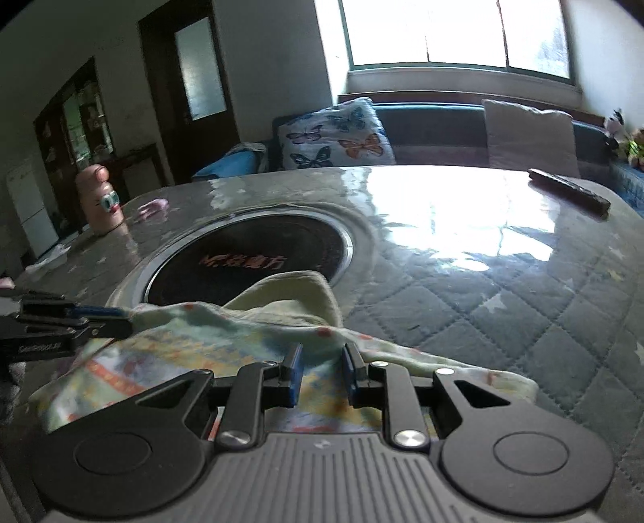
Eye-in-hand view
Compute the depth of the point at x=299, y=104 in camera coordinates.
About 181.3 cm.
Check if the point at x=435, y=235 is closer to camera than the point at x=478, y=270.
No.
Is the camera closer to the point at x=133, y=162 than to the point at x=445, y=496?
No.
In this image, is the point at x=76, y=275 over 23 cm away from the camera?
Yes.
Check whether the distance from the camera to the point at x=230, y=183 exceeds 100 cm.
No.
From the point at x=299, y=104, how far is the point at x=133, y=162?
About 174.5 cm.
